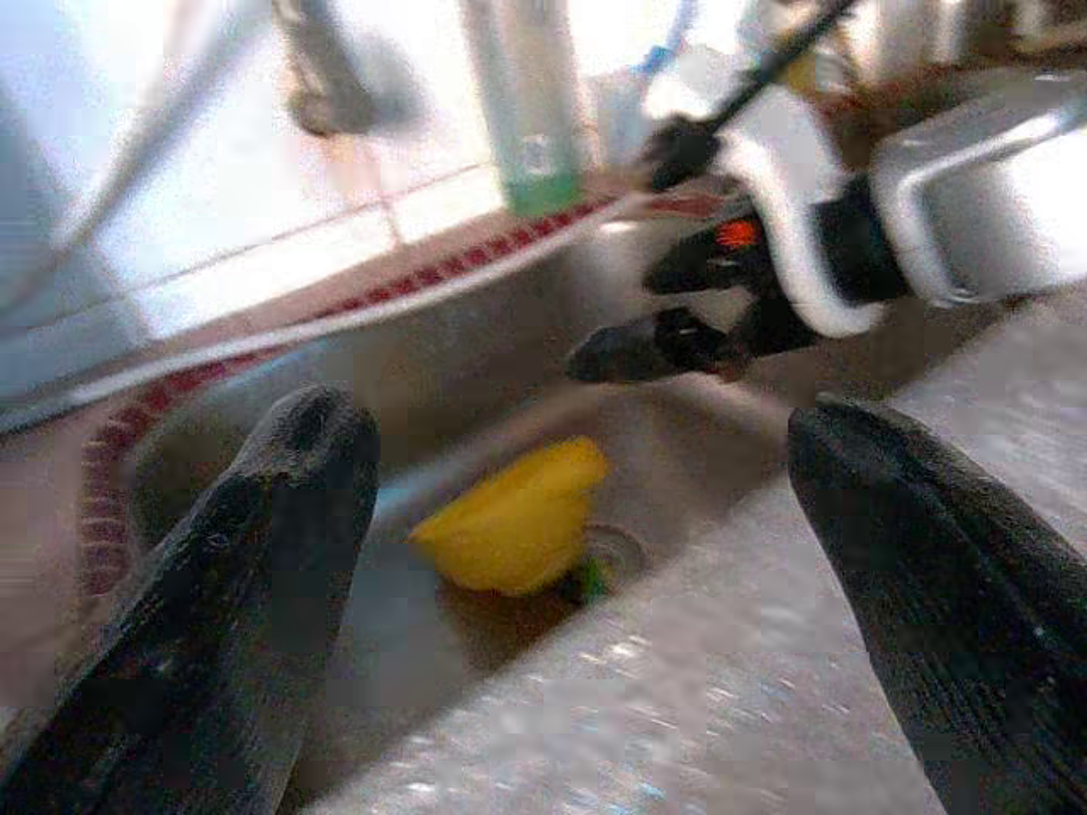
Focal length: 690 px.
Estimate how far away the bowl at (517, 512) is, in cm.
41.5
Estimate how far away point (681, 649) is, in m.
0.15
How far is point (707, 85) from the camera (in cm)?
23.6
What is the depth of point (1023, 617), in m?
0.06
